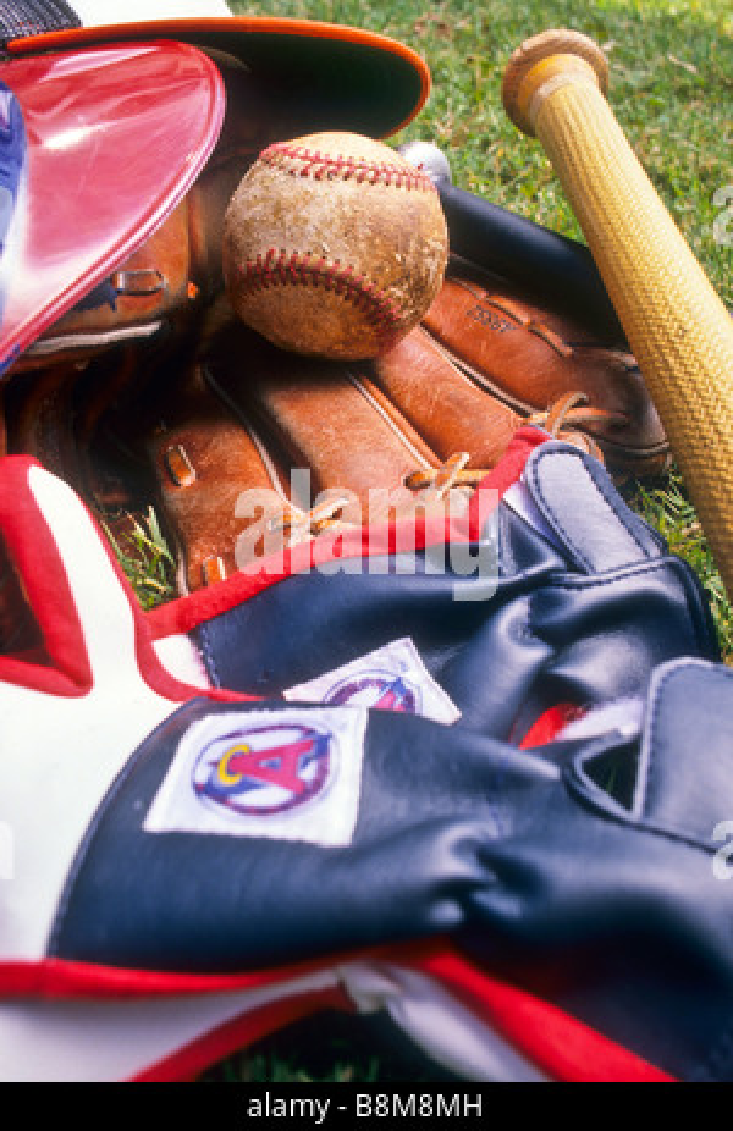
Q: Jaw opening for the baseball at (333,245)? (in mm)
A: 71 mm.
